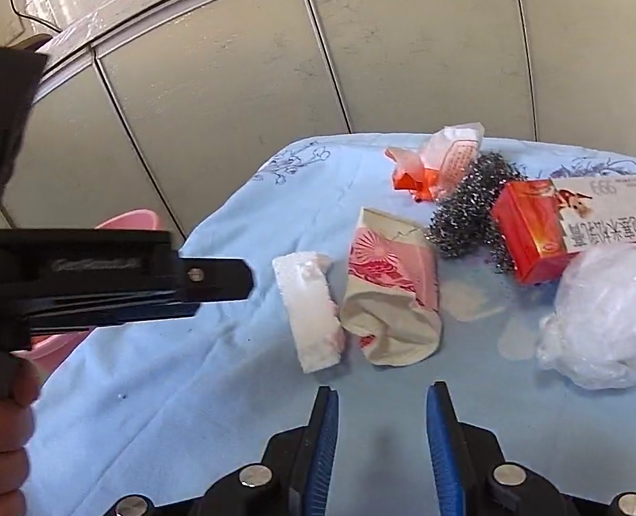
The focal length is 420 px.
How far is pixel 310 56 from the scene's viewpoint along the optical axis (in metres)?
0.69

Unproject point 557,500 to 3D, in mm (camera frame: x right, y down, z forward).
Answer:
(44, 46, 60)

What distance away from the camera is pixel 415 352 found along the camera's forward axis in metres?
0.19

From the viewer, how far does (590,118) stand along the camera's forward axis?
30.82 inches

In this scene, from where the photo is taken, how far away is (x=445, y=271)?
235 millimetres

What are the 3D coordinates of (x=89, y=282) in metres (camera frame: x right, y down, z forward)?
(-0.068, 0.006, 0.110)

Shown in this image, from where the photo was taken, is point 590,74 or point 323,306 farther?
point 590,74

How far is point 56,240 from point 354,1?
708 millimetres

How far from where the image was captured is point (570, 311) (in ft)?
0.47

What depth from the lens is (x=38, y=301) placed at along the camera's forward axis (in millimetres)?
102

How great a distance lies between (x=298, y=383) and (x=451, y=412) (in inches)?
4.72

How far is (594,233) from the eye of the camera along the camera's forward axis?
15.5cm

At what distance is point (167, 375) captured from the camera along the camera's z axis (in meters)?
0.25

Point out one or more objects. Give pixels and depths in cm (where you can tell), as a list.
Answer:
- pink-and-white paper wrapper [395, 287]: 19.3 cm
- white foam strip [309, 309]: 22.6 cm
- white plastic bag ball [610, 317]: 12.1 cm
- red box [595, 221]: 15.7 cm
- orange-and-clear wrapper [437, 157]

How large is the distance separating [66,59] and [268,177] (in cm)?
57.6

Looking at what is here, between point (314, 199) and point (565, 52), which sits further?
point (565, 52)

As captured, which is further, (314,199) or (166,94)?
(166,94)

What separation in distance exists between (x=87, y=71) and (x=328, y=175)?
1.956ft
